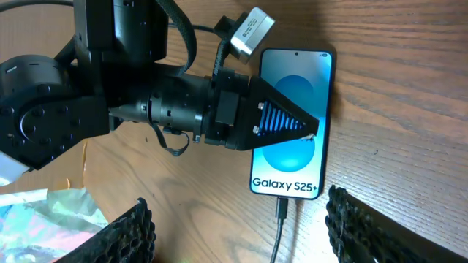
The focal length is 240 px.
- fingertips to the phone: right 2.7 in / up 1.0 in / forward 7.2 in
